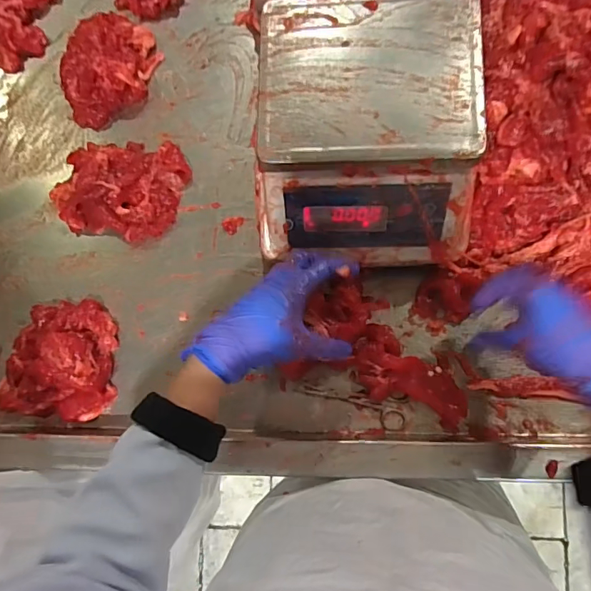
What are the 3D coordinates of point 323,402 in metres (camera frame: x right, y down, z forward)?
(0.032, 0.128, 0.528)

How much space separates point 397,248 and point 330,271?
0.11 metres

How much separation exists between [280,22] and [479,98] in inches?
7.99

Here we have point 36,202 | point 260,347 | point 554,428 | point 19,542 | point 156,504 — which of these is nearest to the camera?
point 156,504

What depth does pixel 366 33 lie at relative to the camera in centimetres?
46.8

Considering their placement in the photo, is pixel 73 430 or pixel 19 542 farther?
pixel 73 430

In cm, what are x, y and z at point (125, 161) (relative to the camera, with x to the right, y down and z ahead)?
(-20.8, -15.9, 58.1)

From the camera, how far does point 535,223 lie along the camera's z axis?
1.685 feet

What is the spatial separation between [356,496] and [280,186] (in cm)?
30.7

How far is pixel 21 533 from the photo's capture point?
0.45 m

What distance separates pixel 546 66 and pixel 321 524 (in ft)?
1.69

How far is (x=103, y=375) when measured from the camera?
541mm

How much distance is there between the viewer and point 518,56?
0.53 m

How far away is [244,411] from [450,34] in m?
0.44

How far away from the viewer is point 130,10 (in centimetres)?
66.8

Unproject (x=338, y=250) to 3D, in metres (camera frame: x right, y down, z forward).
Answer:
(0.047, -0.046, 0.520)

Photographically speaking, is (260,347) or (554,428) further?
(554,428)

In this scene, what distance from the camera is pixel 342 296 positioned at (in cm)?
51.6

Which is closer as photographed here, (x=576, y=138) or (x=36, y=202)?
(x=576, y=138)

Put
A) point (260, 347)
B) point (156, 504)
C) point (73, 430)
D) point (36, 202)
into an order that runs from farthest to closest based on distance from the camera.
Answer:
point (36, 202)
point (73, 430)
point (260, 347)
point (156, 504)

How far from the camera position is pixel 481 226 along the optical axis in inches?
21.09

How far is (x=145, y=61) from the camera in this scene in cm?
64.8

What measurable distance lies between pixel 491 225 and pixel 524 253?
47 mm
